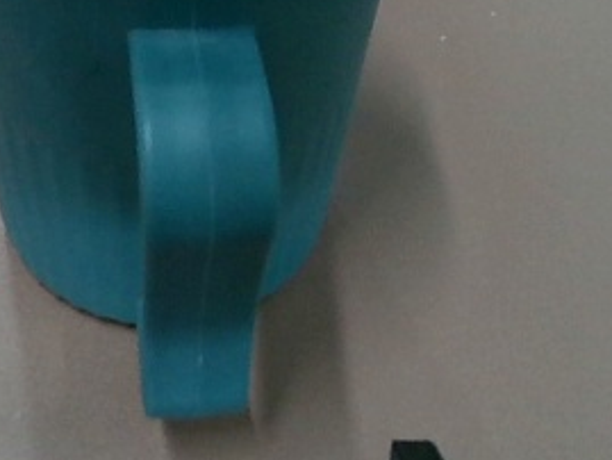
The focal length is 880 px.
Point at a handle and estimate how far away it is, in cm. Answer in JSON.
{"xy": [205, 215], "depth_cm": 11.5}
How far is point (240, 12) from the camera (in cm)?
12.3
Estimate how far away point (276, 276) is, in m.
0.184
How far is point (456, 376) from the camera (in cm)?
17.9
